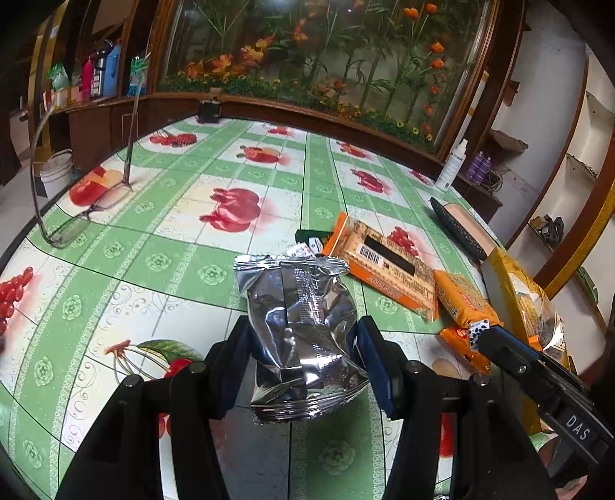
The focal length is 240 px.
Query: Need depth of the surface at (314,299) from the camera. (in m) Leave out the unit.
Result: 0.118
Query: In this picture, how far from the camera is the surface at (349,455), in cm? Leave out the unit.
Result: 10.5
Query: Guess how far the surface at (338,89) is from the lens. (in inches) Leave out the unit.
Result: 41.6
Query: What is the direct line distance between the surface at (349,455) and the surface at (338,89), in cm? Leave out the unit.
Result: 143.0
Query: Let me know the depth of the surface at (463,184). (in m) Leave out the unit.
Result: 1.224
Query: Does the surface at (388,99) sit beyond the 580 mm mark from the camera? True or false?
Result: true
